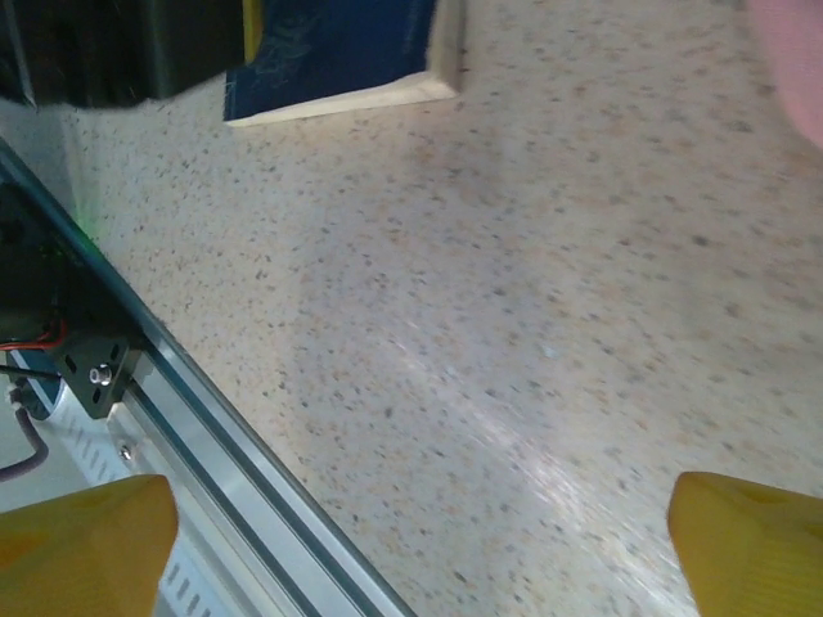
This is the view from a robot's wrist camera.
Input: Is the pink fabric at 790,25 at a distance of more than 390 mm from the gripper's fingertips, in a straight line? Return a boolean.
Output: false
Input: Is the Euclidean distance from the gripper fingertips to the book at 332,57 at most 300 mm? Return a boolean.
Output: true
